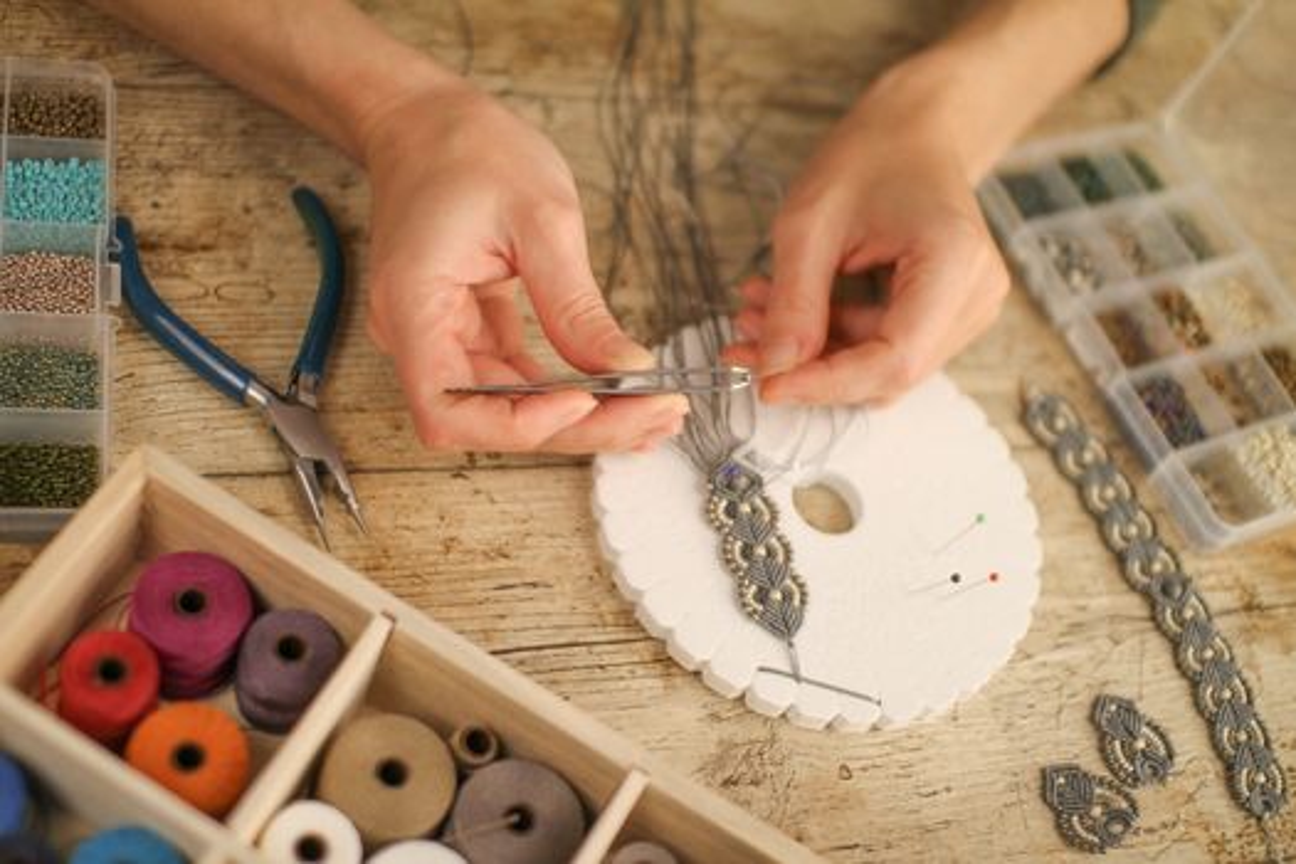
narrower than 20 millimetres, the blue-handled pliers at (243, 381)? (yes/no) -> no
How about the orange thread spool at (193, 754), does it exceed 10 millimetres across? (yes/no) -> yes
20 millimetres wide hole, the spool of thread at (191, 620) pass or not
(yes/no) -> no
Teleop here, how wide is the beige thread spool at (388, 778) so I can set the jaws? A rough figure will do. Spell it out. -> forty millimetres
